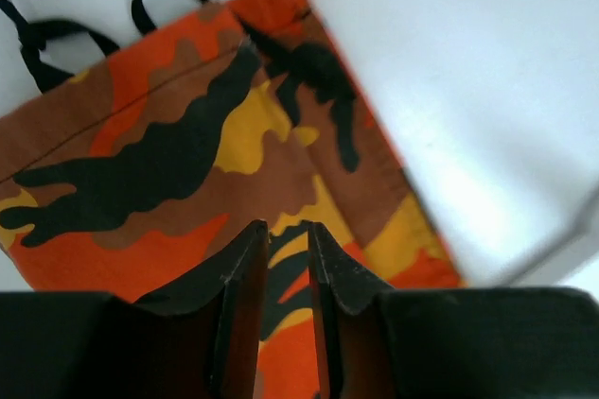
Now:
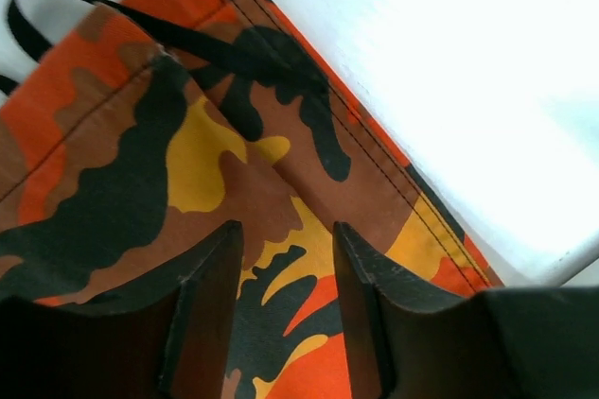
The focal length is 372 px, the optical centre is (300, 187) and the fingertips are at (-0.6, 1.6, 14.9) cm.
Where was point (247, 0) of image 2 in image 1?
[312, 22]
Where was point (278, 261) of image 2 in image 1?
[289, 232]
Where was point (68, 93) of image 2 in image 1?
[169, 56]
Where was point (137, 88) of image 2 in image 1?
[220, 65]
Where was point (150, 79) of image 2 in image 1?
[232, 60]
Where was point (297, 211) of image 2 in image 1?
[314, 189]
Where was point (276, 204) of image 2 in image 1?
[299, 180]
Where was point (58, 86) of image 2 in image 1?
[163, 50]
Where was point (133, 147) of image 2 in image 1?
[198, 112]
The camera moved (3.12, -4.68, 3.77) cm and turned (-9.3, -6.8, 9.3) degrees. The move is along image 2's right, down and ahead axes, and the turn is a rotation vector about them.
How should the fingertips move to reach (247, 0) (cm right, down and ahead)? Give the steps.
Match in image 1: (312, 22)
Lens distortion: small
With the camera's turn undone = (312, 22) rotated by (9.3, 6.8, -9.3) degrees = (325, -61)
Parallax in x = 325 − 247 = 78 px
Pixels from centre = 325 − 300 = 25 px
Depth = (focal length × move right − pixels from centre × move ahead) ÷ parallax = (372 × 3.12 − 25 × 3.77) ÷ 78 = (1160.64 − 94.25) ÷ 78 = 1066.39 ÷ 78 = 13.7 cm
Right of the camera = (x − centre x) × depth ÷ focal length = (247 − 300) × 13.7 ÷ 372 = -2.0 cm
Down from the camera = (y − centre y) × depth ÷ focal length = (0 − 187) × 13.7 ÷ 372 = -6.9 cm
Offset = (right, down, depth) − fingertips = (-2.0, -6.9, 13.7) − (-0.6, 1.6, 14.9) = (-1.4, -8.5, -1.2) cm
Between the fingers? no
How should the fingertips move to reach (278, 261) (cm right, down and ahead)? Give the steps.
Match in image 1: (289, 232)
Lens distortion: small
With the camera's turn undone = (289, 232) rotated by (9.3, 6.8, -9.3) degrees = (336, 169)
Parallax in y = 169 − 261 = -92 px
Pixels from centre = 169 − 187 = -18 px
Depth = (focal length × move down − pixels from centre × move ahead) ÷ parallax = (372 × (-4.68) − (-18) × 3.77) ÷ (-92) = (-1740.96 − (-67.86)) ÷ (-92) = -1673.1 ÷ (-92) = 18.2 cm
Right of the camera = (x − centre x) × depth ÷ focal length = (278 − 300) × 18.2 ÷ 372 = -1.1 cm
Down from the camera = (y − centre y) × depth ÷ focal length = (261 − 187) × 18.2 ÷ 372 = 3.6 cm
Offset = (right, down, depth) − fingertips = (-1.1, 3.6, 18.2) − (-0.6, 1.6, 14.9) = (-0.5, 2.0, 3.3) cm
Between the fingers? no
